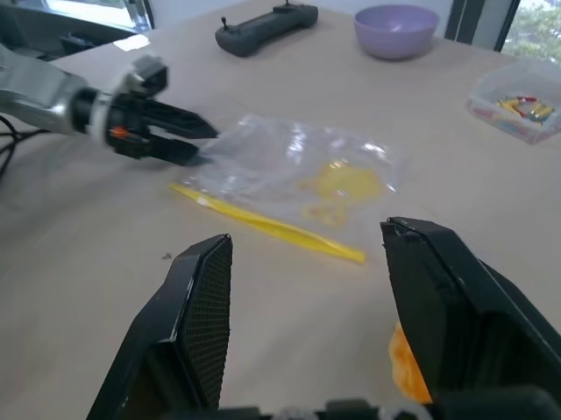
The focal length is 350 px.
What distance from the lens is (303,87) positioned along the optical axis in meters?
0.516

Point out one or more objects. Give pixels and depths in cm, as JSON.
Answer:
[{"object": "snack", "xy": [403, 362], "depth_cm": 19.3}]

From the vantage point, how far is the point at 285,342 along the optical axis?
0.244m

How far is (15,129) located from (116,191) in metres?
0.217

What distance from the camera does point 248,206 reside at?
0.341 meters

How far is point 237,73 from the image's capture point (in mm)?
556

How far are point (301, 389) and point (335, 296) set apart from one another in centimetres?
7.7

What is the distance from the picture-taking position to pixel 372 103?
18.79 inches

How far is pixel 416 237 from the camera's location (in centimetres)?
7.7

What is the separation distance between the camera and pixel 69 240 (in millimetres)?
319

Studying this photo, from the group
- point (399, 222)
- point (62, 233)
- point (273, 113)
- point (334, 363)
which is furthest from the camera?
point (273, 113)

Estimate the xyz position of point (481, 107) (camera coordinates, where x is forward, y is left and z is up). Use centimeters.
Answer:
(44.2, -26.6, 13.2)

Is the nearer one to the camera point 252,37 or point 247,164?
point 247,164

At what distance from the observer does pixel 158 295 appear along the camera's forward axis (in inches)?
2.72

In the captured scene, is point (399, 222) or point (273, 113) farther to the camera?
point (273, 113)

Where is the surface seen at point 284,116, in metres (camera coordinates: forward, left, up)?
(0.449, -0.011, 0.120)

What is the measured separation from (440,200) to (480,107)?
0.625ft

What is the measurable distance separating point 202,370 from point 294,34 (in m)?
0.713
